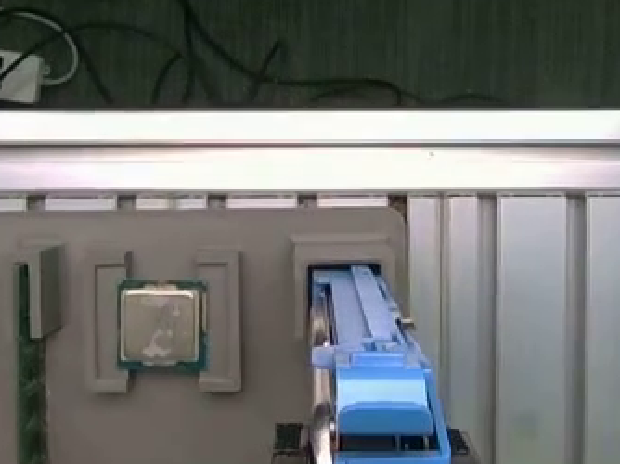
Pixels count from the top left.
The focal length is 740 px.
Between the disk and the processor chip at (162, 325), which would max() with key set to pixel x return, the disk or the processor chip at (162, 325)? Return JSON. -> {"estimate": "the disk"}
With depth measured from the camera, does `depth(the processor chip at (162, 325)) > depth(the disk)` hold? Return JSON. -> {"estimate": "yes"}
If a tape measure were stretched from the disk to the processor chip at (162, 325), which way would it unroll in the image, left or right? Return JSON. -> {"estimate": "left"}
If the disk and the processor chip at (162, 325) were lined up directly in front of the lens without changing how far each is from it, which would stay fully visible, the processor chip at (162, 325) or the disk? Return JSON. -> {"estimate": "the disk"}
